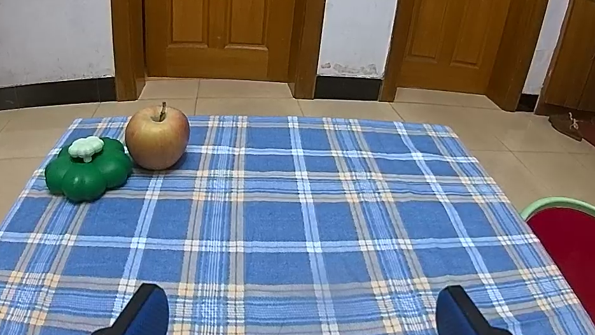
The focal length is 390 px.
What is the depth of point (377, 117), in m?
1.851
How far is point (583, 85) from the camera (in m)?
2.141
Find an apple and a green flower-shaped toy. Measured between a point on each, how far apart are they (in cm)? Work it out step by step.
Apple: pixel (156, 132), depth ≈ 36.4 cm
Green flower-shaped toy: pixel (92, 166), depth ≈ 34.5 cm
Offset across the image ≈ 7.1 cm
Depth offset = 36.4 - 34.5 = 1.9 cm
Distance = √(offset across the image² + depth offset²) = √(7.1² + 1.9²) = 7.3 cm
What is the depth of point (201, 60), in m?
1.939
